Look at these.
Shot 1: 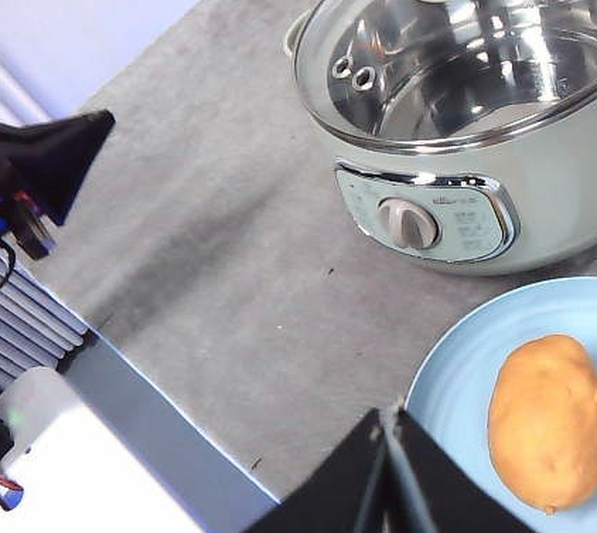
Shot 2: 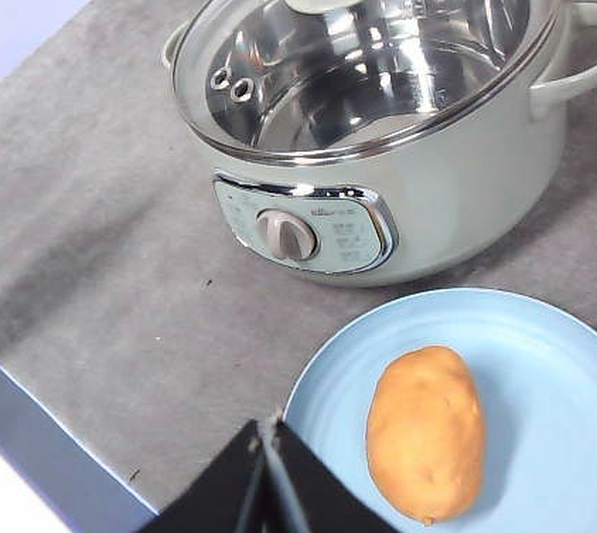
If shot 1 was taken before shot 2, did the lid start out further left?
no
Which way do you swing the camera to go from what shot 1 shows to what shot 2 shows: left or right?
right
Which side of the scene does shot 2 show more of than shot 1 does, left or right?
right
